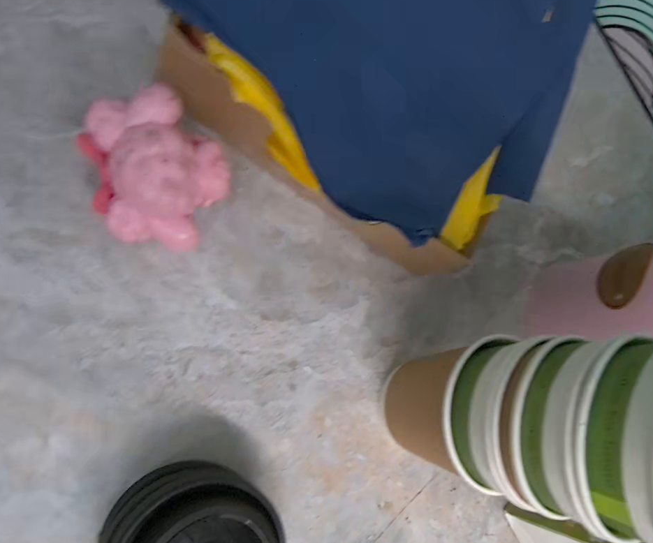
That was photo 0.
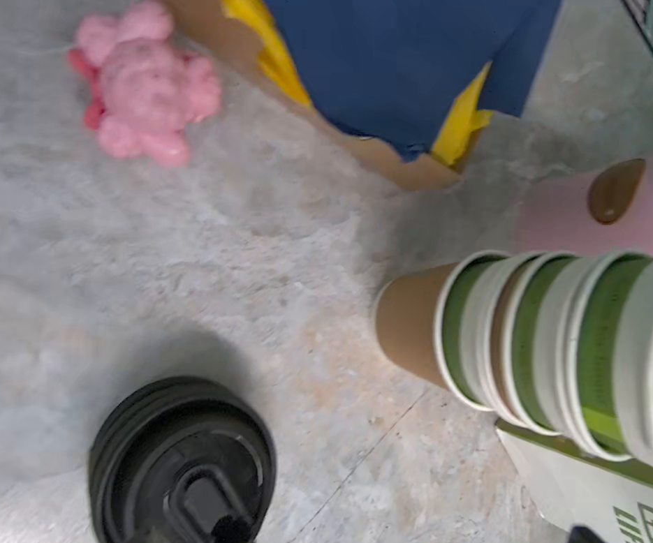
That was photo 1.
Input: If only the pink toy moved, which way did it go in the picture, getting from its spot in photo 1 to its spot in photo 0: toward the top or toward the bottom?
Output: toward the bottom
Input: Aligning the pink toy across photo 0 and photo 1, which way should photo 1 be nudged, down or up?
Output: down
